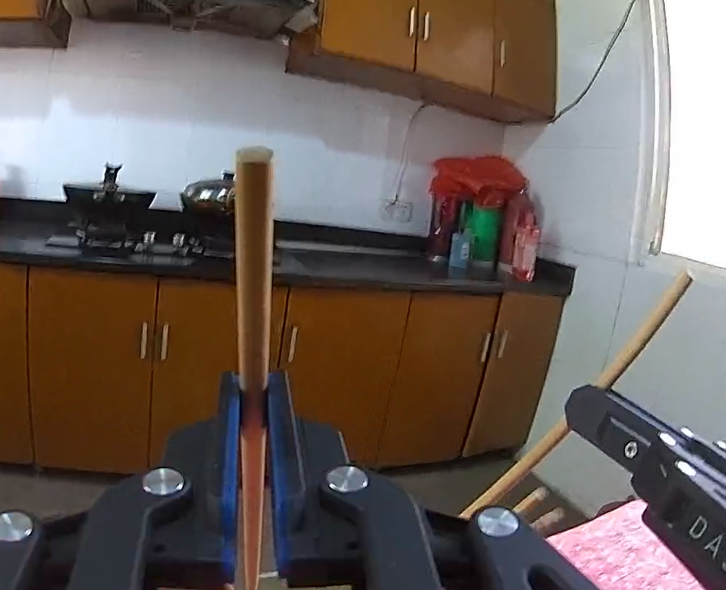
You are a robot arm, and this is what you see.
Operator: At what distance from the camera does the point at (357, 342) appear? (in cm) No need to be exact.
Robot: 156
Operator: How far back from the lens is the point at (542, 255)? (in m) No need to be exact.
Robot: 2.08
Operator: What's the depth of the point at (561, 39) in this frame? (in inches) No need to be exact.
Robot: 74
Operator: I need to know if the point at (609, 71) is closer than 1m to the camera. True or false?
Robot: False.
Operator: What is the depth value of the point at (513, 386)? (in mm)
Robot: 1914
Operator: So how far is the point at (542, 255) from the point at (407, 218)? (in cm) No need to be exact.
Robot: 64
